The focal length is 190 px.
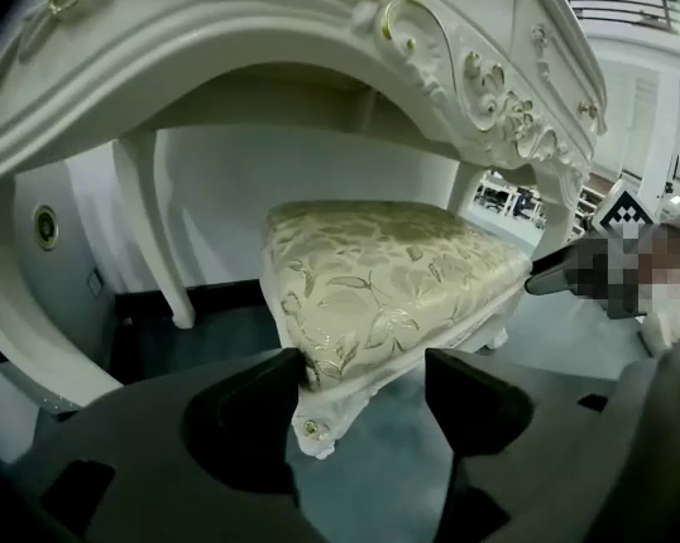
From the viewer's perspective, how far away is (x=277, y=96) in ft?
0.852

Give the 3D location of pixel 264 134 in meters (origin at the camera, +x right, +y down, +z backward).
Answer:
(-0.180, -0.308, -0.365)

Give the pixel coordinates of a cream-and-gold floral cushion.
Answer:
[387,272]

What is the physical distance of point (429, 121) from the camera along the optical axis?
0.092 metres

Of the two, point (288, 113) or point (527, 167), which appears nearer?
point (527, 167)

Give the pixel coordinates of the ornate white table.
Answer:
(273, 27)

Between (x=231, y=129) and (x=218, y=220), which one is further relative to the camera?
(x=218, y=220)

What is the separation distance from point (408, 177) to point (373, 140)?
0.179m

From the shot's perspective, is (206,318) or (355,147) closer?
(355,147)

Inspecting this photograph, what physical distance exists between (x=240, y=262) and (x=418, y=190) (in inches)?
24.79

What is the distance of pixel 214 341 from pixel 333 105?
67.7 cm

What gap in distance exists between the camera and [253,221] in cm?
49.0

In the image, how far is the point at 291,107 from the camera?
0.922 ft

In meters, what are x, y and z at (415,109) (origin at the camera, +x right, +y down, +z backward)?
(0.044, -0.099, -0.087)

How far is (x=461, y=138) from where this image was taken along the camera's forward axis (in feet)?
0.304

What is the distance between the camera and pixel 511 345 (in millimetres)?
581

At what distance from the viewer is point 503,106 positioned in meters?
0.075

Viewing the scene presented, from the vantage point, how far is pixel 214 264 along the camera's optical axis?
52.4 centimetres

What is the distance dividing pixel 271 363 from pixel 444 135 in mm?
159
